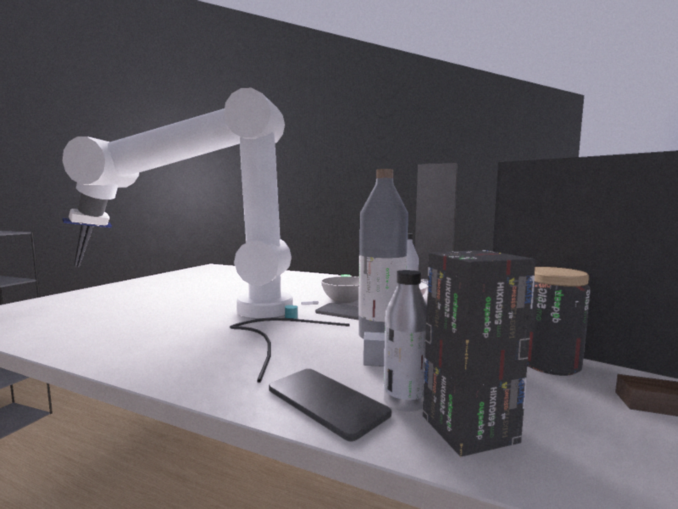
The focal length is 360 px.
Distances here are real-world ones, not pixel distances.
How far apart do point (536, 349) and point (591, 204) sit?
0.798 ft

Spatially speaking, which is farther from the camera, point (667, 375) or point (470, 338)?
point (667, 375)

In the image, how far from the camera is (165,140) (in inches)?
29.78

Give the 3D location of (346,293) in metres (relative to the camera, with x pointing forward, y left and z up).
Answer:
(0.880, -0.018, -0.097)

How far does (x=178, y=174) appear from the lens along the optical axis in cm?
265.2

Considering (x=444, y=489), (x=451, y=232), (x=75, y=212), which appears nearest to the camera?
(x=444, y=489)

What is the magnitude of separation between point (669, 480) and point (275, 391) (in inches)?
16.02

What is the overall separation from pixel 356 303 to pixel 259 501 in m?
0.879

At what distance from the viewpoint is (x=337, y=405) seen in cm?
42.7

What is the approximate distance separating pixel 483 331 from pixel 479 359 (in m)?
0.028

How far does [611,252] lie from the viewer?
1.796ft

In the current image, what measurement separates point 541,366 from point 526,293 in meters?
0.248

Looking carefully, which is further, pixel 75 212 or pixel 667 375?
pixel 75 212

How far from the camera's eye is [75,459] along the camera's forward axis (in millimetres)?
1458

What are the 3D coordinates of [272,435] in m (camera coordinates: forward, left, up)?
(0.384, 0.072, -0.195)

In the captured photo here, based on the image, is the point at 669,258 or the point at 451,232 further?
the point at 451,232

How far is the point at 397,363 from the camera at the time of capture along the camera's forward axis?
1.396ft

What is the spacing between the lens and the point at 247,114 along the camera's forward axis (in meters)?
0.731

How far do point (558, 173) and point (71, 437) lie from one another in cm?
208.4

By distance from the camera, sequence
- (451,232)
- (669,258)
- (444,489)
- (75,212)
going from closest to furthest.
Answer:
(444,489) < (669,258) < (75,212) < (451,232)

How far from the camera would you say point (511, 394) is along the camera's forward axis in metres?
0.359

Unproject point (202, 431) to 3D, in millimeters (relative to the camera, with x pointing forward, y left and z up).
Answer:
(426, 163, -211)

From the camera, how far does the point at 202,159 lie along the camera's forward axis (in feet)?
8.900
